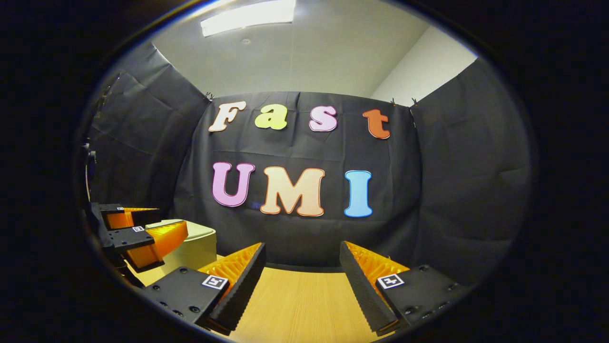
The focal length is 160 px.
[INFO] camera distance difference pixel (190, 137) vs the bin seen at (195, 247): 61.2cm.
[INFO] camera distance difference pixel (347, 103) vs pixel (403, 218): 17.2cm.
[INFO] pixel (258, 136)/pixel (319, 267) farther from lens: Pixel (258, 136).
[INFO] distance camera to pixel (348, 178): 89.3cm.
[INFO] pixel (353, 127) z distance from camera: 97.3cm.
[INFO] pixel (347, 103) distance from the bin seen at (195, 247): 134.5cm.
